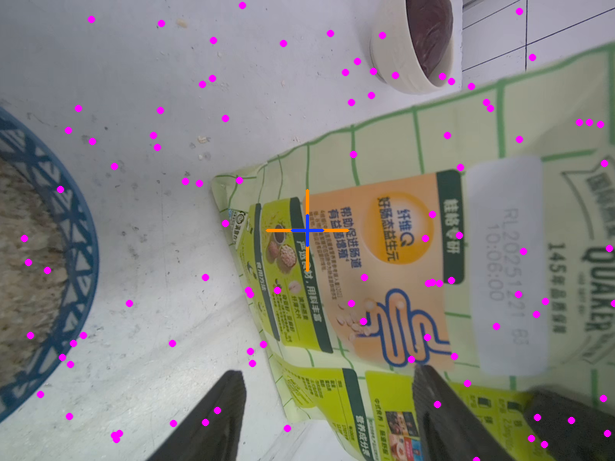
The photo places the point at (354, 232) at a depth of 10.0 cm.
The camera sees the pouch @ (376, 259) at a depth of 9.7 cm.
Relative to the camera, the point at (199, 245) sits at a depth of 17.6 cm.
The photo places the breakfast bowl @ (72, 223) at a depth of 10.1 cm.
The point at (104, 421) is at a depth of 14.6 cm.
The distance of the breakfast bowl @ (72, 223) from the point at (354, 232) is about 10.7 cm.
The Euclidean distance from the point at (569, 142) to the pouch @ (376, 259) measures 6.1 cm.
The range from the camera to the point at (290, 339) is 14.6 cm.
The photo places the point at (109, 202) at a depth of 14.5 cm.
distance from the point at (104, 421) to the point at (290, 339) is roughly 11.0 cm
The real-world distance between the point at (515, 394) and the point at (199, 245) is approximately 17.3 cm.
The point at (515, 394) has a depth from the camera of 7.9 cm.
